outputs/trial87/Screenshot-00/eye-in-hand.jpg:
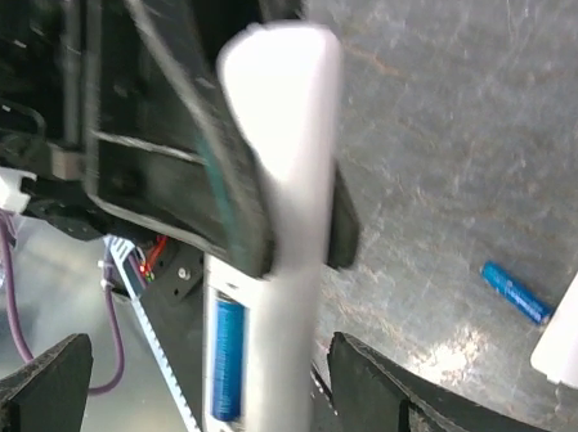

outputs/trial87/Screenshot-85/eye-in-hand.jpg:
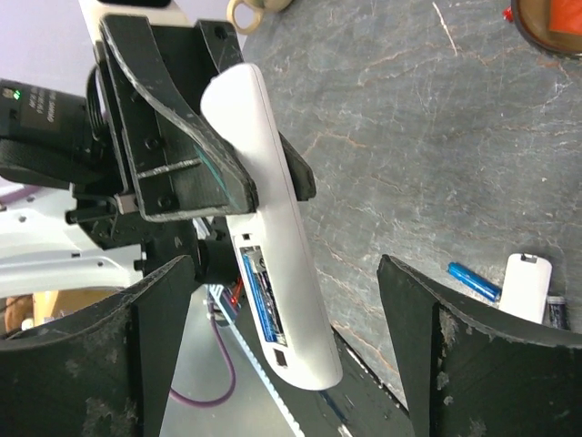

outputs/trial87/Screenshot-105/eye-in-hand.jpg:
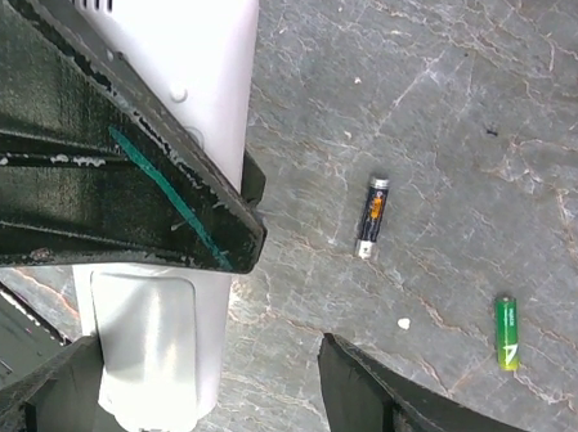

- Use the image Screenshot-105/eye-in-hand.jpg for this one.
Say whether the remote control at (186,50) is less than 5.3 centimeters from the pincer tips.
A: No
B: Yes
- A: No
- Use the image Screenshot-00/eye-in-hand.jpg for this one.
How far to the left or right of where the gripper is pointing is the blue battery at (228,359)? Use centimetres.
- Right by 0.6 centimeters
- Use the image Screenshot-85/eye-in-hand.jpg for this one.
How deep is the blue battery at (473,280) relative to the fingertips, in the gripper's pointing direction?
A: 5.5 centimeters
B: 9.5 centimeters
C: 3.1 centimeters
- A: 5.5 centimeters
